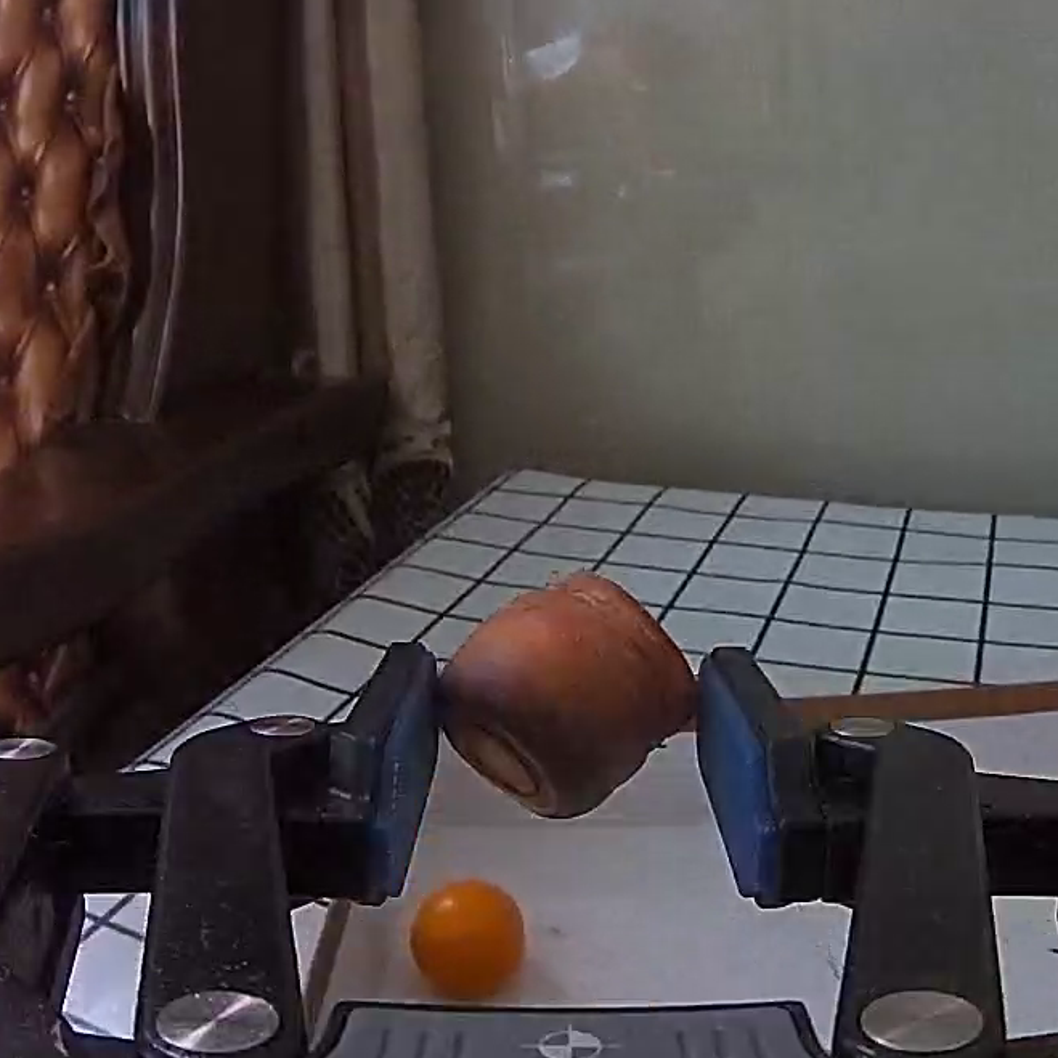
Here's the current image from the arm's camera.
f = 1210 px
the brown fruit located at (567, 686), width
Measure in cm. Roughly 2.9 centimeters
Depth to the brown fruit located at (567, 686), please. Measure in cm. Roughly 14.2 centimeters
